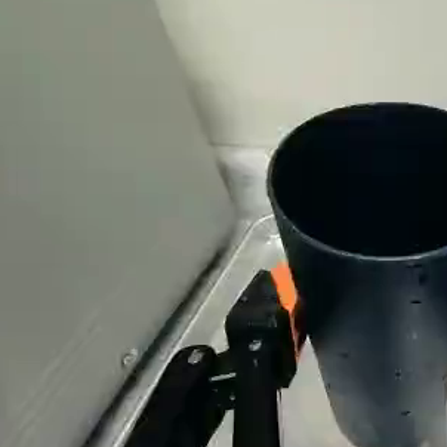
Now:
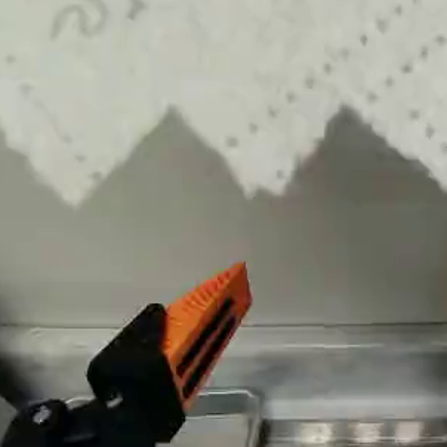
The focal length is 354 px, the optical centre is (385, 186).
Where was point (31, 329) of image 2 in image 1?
[247, 149]
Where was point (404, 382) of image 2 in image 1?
out of view
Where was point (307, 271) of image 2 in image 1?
out of view
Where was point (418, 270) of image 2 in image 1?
out of view
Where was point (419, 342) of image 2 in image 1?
out of view
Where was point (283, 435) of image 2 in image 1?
out of view
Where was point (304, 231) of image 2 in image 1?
out of view
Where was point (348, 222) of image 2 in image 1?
out of view
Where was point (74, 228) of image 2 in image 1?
[318, 30]
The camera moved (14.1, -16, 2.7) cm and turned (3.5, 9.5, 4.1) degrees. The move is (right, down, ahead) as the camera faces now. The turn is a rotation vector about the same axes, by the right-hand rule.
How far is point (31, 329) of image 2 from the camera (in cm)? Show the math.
Match in image 1: (247, 149)
Lens distortion: too large to triangulate
Estimated depth ≈ 37.1 cm
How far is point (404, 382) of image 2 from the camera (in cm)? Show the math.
Match in image 1: out of view, so can't triangulate
Estimated depth ≈ 39.1 cm
